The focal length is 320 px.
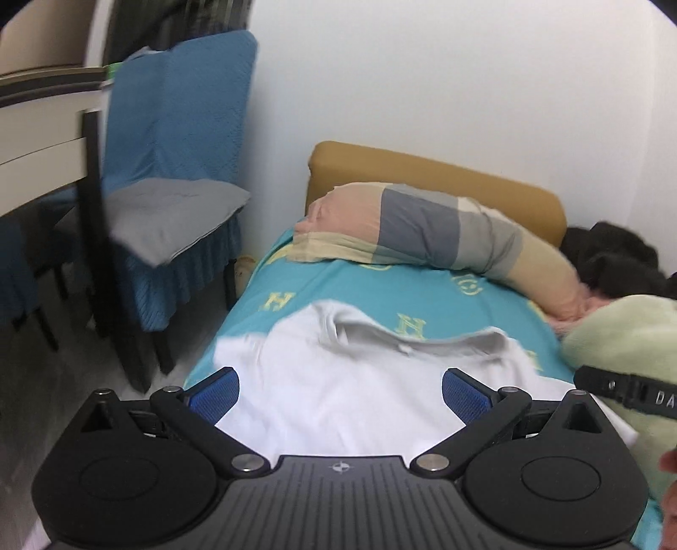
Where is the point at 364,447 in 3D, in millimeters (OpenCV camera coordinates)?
(18, 120, 230)

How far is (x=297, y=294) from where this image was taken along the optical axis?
42.2 cm

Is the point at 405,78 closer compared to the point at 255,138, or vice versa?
the point at 405,78

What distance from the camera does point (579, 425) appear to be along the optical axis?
73 millimetres

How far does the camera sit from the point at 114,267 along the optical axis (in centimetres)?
50.4

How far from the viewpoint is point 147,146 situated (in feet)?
2.709

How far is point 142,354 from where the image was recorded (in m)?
0.743

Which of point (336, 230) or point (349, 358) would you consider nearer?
point (349, 358)

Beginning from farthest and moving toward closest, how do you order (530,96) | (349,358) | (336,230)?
1. (530,96)
2. (336,230)
3. (349,358)

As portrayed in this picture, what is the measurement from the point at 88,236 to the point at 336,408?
519mm

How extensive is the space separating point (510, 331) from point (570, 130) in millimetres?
846

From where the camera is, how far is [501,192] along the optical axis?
30.60 inches

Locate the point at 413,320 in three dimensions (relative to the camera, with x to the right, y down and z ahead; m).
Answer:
(0.094, 0.033, 0.404)

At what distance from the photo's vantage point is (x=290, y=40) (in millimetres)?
757

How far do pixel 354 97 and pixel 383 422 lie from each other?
919 mm

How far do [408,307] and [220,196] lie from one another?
0.523 m

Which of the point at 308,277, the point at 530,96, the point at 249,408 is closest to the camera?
the point at 249,408

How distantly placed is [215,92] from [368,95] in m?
0.454

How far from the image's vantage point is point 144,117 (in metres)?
0.793

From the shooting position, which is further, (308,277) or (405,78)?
(405,78)

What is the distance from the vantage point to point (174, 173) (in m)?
0.809

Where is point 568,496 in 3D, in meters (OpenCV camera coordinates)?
(0.044, 0.039, 0.040)

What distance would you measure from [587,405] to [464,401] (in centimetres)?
5.1
